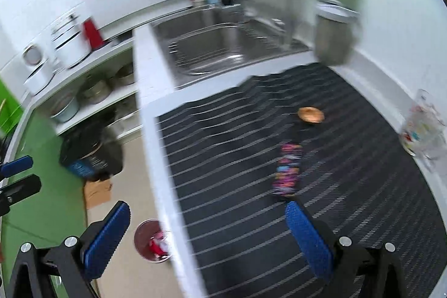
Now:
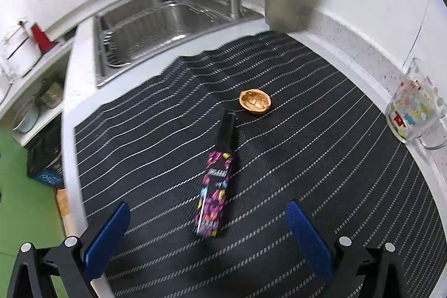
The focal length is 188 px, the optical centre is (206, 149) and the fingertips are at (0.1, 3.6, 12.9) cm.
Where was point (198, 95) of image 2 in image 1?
[270, 107]
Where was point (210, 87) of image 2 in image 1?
[277, 102]
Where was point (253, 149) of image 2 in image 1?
[311, 149]
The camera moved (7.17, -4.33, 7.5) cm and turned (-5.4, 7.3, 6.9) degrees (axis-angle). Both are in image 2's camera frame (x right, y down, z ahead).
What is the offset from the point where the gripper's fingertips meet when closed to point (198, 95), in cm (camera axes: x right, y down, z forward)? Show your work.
Match in image 1: (270, 107)
Lens distortion: too large to triangulate
Depth ≈ 23.6 cm
Right of the camera ≈ -1.1 cm
Down from the camera ≈ -6.9 cm
From the fingertips = (right, down, depth) - fingertips = (-1.1, -6.9, 23.6) - (0.1, 3.6, 12.9) = (-1.2, -10.5, 10.7) cm
Between the fingers? no
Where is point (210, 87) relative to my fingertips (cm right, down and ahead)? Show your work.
Match in image 1: (277, 102)
Lens distortion: too large to triangulate
Depth ≈ 23.7 cm
Right of the camera ≈ 0.4 cm
Down from the camera ≈ -8.1 cm
From the fingertips = (right, down, depth) - fingertips = (0.4, -8.1, 23.7) - (0.1, 3.6, 12.9) = (0.3, -11.7, 10.8) cm
Between the fingers? no
